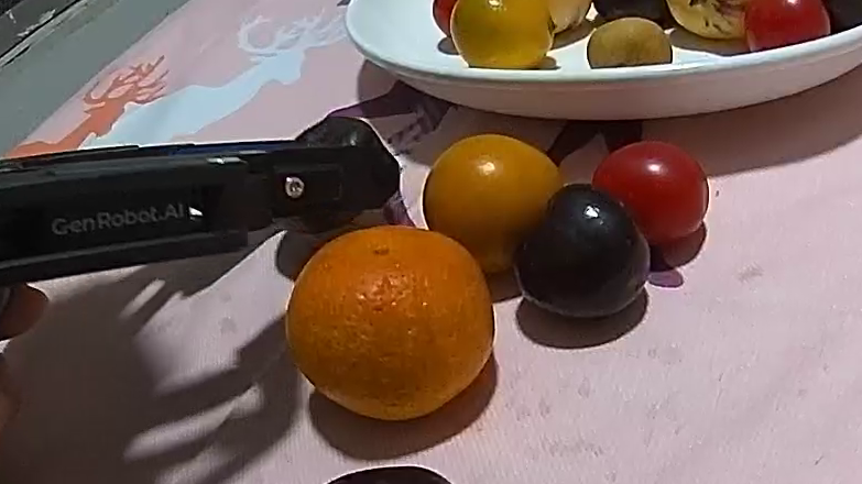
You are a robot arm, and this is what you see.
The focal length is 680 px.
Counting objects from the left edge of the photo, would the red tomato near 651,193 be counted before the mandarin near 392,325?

no

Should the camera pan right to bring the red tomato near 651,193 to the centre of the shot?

yes

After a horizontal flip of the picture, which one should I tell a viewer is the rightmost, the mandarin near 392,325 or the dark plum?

the mandarin

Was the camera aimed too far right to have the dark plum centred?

no

